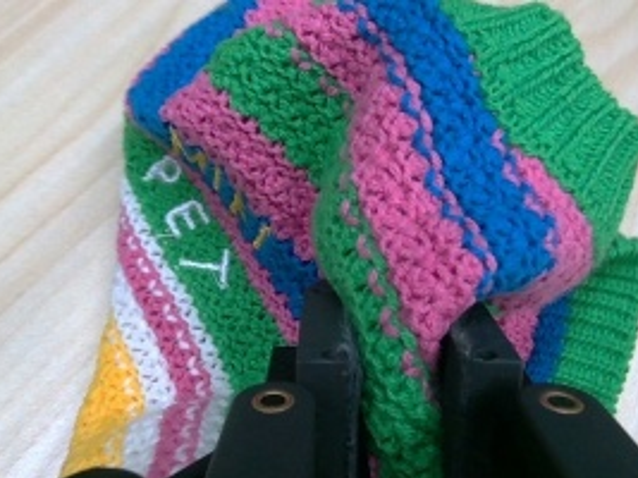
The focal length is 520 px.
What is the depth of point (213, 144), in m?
0.100
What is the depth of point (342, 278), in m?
0.084
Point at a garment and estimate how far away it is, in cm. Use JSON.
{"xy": [385, 146], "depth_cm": 8.2}
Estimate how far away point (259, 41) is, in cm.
9.5
